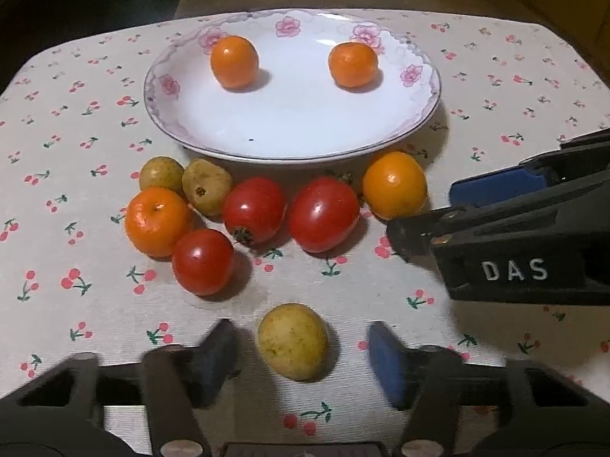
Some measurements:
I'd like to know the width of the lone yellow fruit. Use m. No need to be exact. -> 0.03 m
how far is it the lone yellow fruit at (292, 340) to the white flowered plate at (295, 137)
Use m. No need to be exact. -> 0.13 m
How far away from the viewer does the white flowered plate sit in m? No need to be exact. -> 0.23 m
